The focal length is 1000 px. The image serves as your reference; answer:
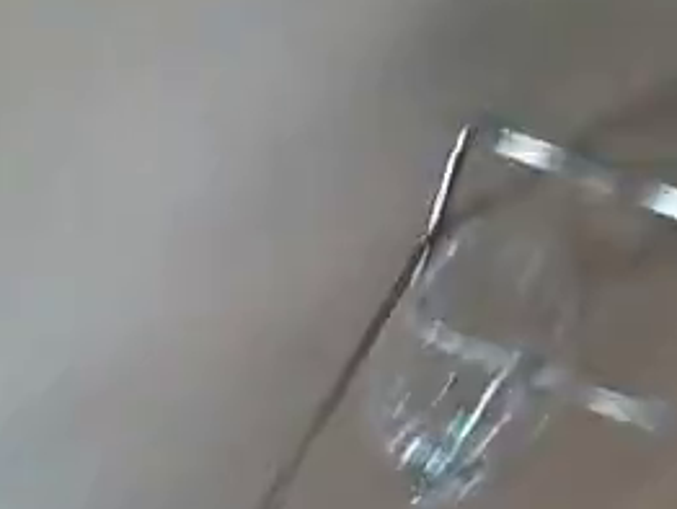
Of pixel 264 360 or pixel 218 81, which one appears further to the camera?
pixel 264 360

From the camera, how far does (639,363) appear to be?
1.517 ft

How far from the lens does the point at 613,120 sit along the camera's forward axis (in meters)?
0.408

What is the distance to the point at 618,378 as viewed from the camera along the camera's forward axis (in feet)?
1.549

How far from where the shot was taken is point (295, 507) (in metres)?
0.603

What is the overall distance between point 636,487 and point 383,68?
0.251 metres

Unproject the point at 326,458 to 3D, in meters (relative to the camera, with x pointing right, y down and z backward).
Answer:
(-0.006, 0.118, -0.569)

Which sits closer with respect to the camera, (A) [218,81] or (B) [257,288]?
(A) [218,81]

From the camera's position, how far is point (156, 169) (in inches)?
19.76

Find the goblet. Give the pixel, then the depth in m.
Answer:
[445,406], 0.519 m

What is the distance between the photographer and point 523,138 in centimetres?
42.6

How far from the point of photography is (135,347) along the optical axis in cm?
57.3

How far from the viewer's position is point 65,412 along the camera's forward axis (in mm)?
626

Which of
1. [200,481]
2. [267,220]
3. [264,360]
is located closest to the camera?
[267,220]

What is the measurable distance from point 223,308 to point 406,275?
0.356ft

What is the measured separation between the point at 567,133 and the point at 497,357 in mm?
126

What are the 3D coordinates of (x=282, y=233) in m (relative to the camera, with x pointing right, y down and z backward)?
(-0.026, -0.009, -0.495)

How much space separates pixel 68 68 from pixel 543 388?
0.898ft
